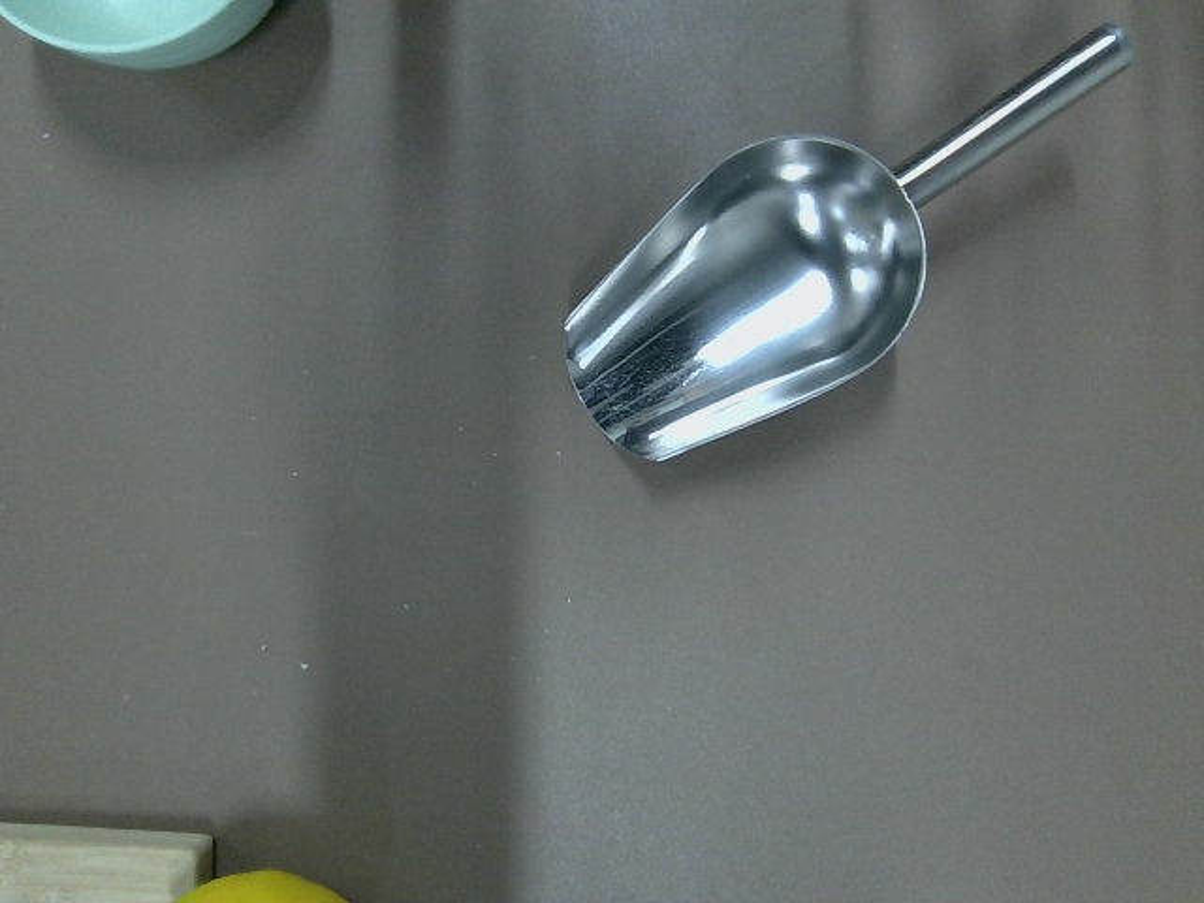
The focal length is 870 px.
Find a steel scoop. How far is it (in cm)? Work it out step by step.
Location: (753, 303)
Edge pixels: (792, 138), (917, 305)
Span in the image = √((917 − 792)² + (305 − 138)²) = 209 px
Physical span ≈ 7.9 cm
Depth = focal length × physical span ÷ span in the image = 870 × 7.9 ÷ 209 = 32.9 cm
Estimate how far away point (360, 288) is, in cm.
37.4
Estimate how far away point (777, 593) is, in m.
0.364
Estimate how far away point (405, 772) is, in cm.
36.9
